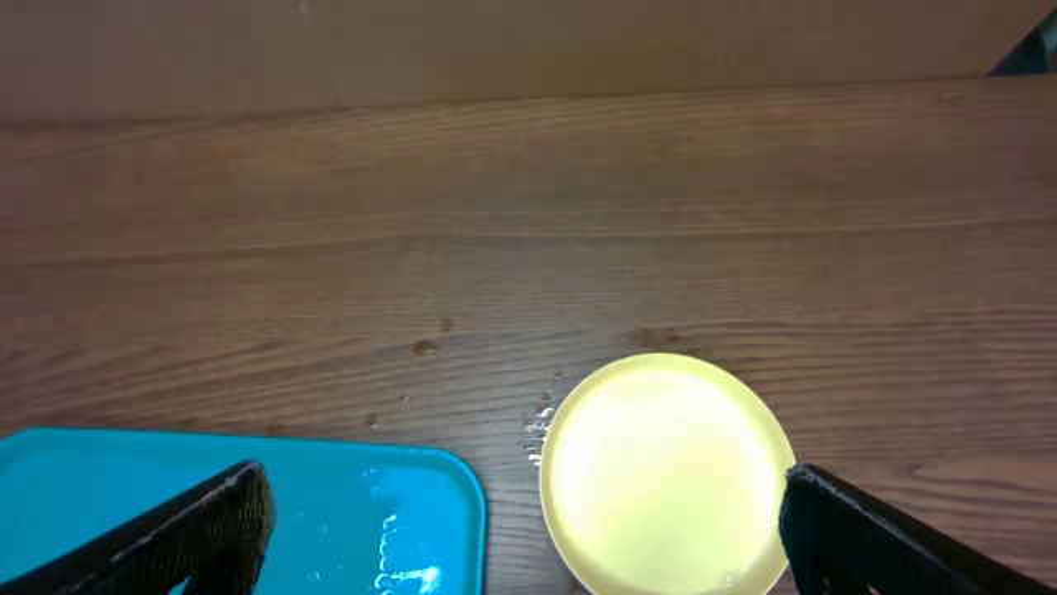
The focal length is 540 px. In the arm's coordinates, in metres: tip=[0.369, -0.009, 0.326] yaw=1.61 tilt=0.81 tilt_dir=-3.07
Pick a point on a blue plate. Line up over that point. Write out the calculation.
Blue plate: at (380, 504)
Going straight down, the gripper lands at: (539, 507)
Gap right in the image ~ -0.122 m
Gap up in the image ~ 0.001 m
Image right, in the arm's axes = (cos(yaw), sin(yaw)) = (cos(1.61), sin(1.61)) = (-0.039, 0.999)
Image up, in the arm's axes = (-sin(yaw), cos(yaw)) = (-0.999, -0.039)
Move = gap right * image right + gap up * image up = -0.122 * (-0.039, 0.999) + 0.001 * (-0.999, -0.039) = (0.004, -0.122) m
Target = tip + move = (0.369, -0.009) + (0.004, -0.122) = (0.373, -0.131) m
Distance to move = sqrt(0.004**2 + (-0.122)**2) = 0.122 m
Lined up before the move (within 0.02 m)? 0.122 >= 0.02, so no
